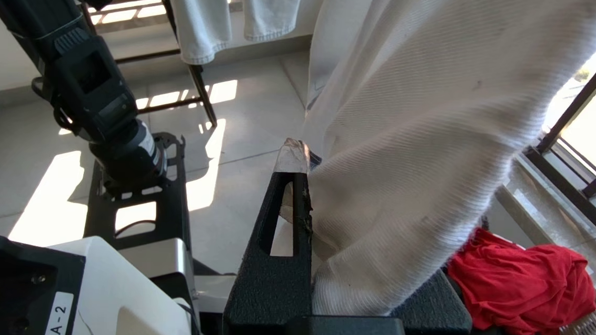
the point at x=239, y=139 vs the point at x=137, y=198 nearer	point at x=137, y=198
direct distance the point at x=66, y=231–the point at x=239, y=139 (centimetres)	61
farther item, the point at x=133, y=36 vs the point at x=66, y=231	point at x=133, y=36
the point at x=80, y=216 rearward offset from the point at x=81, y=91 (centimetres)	68
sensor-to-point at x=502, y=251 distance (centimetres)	61
